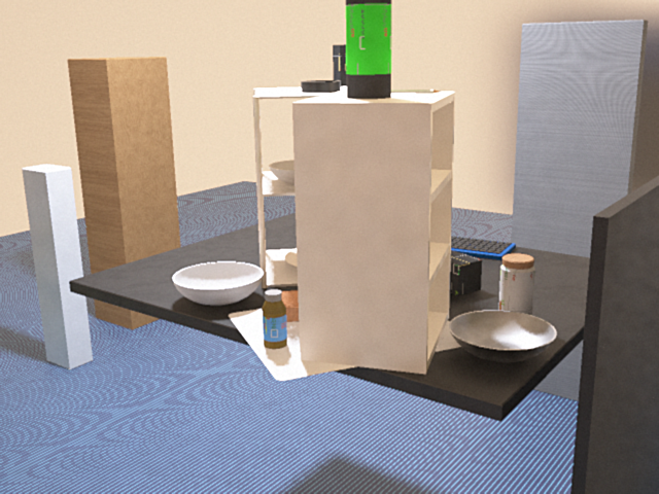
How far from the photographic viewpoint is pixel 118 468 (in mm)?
2488

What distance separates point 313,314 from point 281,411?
170.2 centimetres

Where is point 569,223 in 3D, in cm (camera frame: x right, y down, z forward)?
(90.7, -8.7, 274.4)

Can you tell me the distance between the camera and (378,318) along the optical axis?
1216mm

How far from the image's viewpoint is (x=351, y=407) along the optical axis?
2.882m

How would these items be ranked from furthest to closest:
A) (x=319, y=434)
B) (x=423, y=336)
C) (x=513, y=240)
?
(x=513, y=240) → (x=319, y=434) → (x=423, y=336)

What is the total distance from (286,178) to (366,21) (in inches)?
22.21

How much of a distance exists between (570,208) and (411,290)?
68.41 inches

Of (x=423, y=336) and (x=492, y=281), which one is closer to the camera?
(x=423, y=336)

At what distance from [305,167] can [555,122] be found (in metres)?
1.772

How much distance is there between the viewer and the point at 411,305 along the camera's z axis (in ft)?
3.913

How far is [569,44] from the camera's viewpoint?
102.19 inches

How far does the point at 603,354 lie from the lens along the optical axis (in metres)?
1.022

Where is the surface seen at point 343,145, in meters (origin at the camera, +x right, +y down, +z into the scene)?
(0.022, -0.161, 1.156)

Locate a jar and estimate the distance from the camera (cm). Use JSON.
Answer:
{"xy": [517, 283], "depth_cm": 135.1}

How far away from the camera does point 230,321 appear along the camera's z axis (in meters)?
1.467

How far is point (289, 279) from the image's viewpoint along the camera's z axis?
1.706 meters

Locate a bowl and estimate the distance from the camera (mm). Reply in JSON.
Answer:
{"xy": [217, 279], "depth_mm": 1668}

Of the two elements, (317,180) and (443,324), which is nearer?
(317,180)
